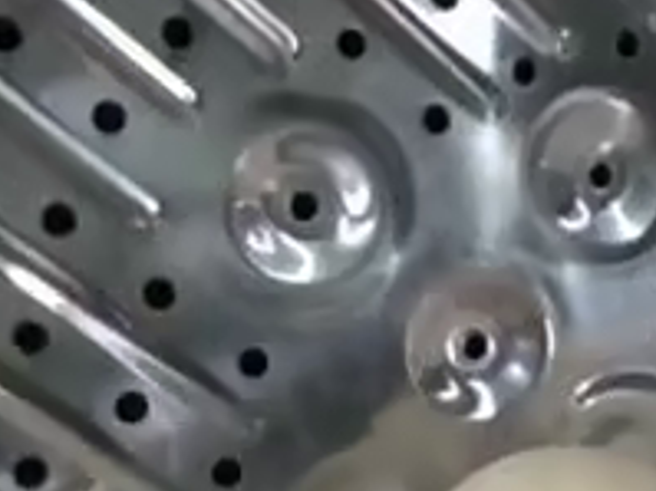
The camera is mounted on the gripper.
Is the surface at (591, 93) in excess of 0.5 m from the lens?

No.

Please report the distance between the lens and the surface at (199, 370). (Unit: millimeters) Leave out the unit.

244

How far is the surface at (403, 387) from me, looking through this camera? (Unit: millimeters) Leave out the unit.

253

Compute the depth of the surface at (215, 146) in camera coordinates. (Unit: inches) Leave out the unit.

9.6

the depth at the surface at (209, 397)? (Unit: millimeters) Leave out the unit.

244

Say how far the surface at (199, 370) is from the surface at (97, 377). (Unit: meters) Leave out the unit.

0.021

